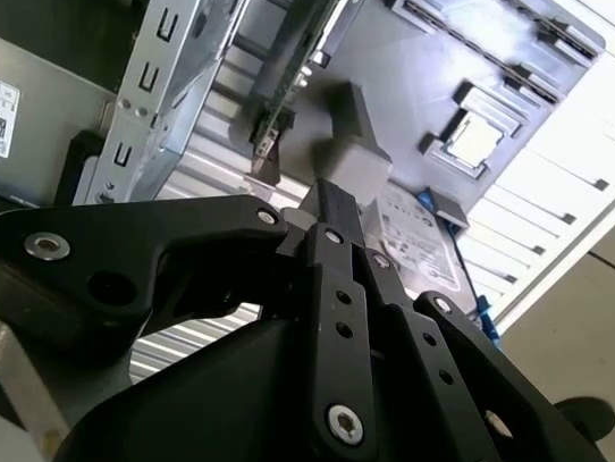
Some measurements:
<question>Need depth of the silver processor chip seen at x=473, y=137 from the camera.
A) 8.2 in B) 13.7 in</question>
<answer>B</answer>
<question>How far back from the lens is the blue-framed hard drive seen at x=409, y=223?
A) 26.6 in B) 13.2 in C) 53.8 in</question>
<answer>B</answer>
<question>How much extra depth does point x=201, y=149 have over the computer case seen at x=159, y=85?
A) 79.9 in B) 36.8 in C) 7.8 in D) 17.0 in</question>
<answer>C</answer>
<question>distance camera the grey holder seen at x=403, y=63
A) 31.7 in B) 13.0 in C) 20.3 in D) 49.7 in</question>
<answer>B</answer>
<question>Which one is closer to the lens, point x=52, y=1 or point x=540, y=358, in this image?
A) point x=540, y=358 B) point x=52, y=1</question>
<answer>B</answer>
